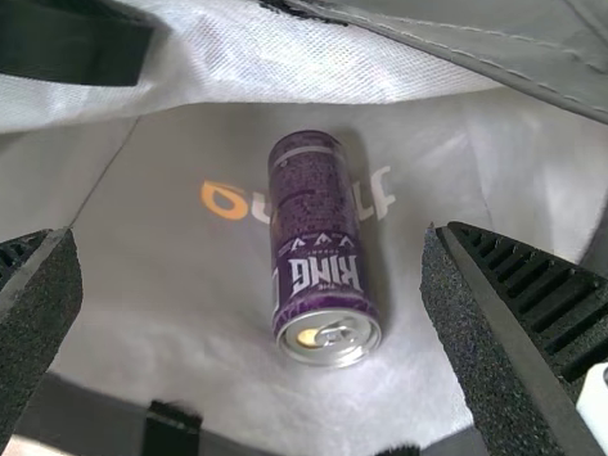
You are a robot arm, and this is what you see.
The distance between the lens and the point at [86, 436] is 0.193 metres.
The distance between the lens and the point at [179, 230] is 0.319 metres.
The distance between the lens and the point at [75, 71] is 0.147 metres.
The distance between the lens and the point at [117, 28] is 0.150 metres.
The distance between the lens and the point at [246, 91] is 0.177 metres.
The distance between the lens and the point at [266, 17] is 0.153 metres.
